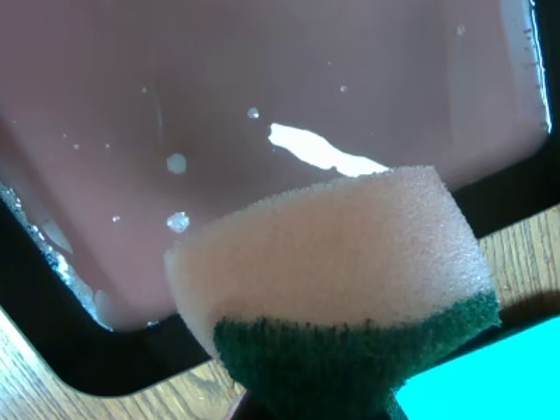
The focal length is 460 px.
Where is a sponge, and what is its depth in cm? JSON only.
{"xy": [331, 287], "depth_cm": 6.9}
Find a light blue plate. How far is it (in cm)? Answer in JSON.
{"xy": [525, 398], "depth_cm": 30.6}
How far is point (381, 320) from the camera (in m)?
0.069
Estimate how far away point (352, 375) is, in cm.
6.6
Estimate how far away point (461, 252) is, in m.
0.078
